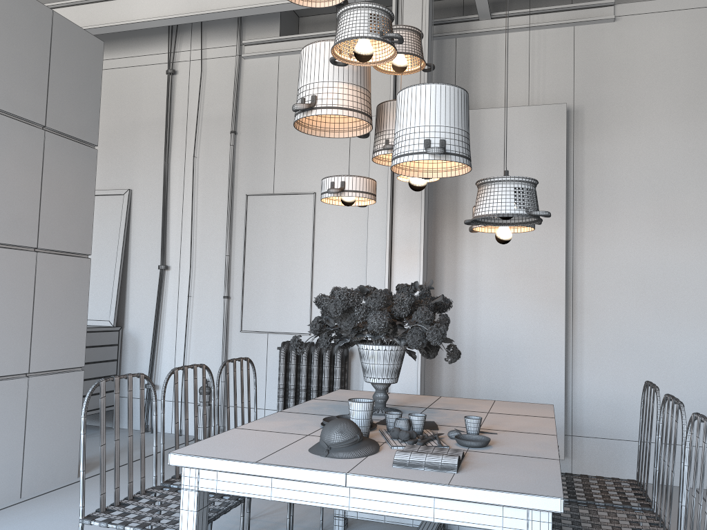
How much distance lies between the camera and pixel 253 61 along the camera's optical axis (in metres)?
6.06

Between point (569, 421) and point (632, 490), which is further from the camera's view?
point (569, 421)

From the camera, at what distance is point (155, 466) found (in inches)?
107

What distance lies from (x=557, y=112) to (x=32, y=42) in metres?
3.89

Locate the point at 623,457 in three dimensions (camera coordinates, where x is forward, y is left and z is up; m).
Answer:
(4.81, -2.12, -1.51)

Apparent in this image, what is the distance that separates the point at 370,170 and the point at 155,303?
2.59 metres

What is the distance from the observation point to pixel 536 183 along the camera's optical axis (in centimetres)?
253

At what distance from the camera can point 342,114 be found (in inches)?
118

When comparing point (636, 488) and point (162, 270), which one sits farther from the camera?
point (162, 270)

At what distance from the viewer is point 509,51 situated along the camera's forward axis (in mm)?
5317

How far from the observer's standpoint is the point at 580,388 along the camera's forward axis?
16.2ft

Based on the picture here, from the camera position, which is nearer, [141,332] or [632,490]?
[632,490]

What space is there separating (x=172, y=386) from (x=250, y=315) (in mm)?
1089

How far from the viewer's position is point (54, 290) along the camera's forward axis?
13.8 feet

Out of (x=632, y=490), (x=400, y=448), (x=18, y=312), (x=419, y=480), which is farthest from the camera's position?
(x=18, y=312)

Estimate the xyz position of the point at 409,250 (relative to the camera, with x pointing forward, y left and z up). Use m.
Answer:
(4.81, -0.44, 0.11)

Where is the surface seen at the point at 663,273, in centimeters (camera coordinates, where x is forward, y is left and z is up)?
(483, -244, -7)

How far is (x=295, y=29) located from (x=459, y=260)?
3.09 m

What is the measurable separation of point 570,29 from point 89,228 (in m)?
4.21

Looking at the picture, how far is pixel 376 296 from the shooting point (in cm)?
270

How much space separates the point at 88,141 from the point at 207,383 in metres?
2.53

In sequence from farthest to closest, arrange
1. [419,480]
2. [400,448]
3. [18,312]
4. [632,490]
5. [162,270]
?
[162,270], [18,312], [632,490], [400,448], [419,480]

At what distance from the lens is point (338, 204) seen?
370cm
